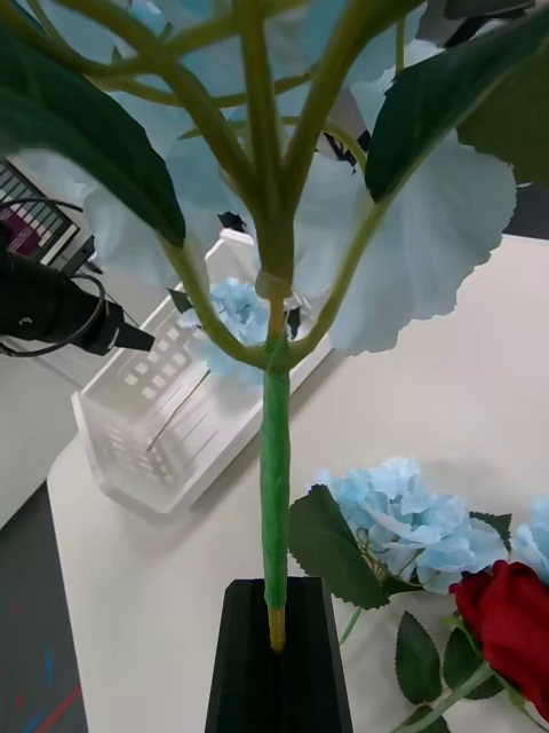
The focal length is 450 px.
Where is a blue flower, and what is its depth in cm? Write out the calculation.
Position in the image: (395, 515)
Edge pixels: (376, 555), (432, 493)
Size in the image = √((432 − 376)² + (555 − 493)²) = 84 px
True size ≈ 6.3 cm
Depth = focal length × true size ÷ size in the image = 450 × 6.3 ÷ 84 = 33.8 cm
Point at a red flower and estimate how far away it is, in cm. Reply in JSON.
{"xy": [509, 616], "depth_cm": 26.3}
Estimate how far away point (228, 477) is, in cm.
56.7
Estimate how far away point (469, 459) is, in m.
0.400
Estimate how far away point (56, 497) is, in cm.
78.5
